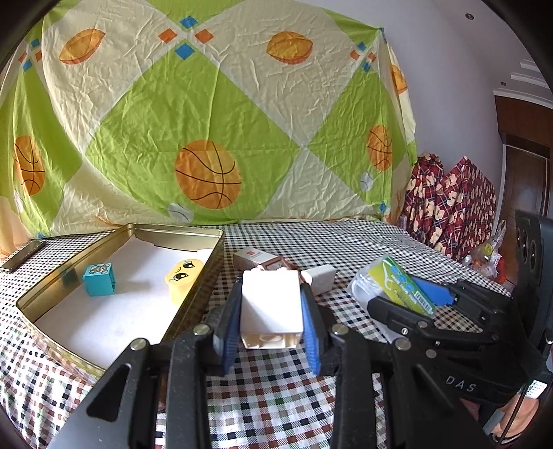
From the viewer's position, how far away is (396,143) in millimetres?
633

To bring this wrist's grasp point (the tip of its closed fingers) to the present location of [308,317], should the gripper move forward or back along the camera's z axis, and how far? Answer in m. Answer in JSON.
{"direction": "back", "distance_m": 0.040}

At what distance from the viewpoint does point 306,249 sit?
1.383 ft

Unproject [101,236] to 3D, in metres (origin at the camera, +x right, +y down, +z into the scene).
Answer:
(-0.405, 0.000, 0.390)

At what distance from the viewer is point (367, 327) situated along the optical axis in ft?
0.700

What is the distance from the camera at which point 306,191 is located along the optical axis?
55.4 centimetres

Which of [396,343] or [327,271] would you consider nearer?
[396,343]

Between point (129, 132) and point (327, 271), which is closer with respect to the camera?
point (327, 271)

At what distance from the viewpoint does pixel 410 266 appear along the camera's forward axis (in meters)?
0.372

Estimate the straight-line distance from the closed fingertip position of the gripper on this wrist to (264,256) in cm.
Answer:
19.4

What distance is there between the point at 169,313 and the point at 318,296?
0.190 m

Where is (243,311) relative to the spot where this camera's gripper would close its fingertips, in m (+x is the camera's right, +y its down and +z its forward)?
(-0.014, 0.004, -0.028)

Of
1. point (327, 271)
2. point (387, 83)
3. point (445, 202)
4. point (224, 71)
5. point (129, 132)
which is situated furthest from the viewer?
point (445, 202)

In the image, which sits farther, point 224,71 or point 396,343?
point 224,71

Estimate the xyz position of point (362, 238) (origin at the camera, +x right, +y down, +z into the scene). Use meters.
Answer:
(0.239, 0.006, 0.510)

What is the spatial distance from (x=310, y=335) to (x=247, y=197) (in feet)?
1.461

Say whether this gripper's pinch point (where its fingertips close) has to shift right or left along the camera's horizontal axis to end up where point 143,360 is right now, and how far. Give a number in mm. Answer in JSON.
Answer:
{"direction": "left", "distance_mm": 45}

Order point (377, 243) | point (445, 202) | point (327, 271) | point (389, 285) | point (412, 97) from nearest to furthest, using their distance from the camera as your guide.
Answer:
point (389, 285) → point (327, 271) → point (377, 243) → point (412, 97) → point (445, 202)

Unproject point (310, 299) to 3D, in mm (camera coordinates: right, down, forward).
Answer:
(20, 31, 101)

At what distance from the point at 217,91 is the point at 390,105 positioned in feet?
1.960

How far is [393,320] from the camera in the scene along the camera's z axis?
0.119 metres

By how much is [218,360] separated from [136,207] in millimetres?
478

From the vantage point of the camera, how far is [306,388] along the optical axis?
0.462 feet

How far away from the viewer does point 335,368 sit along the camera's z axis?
0.066m

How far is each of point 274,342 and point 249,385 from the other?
0.075 metres

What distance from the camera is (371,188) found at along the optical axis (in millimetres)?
631
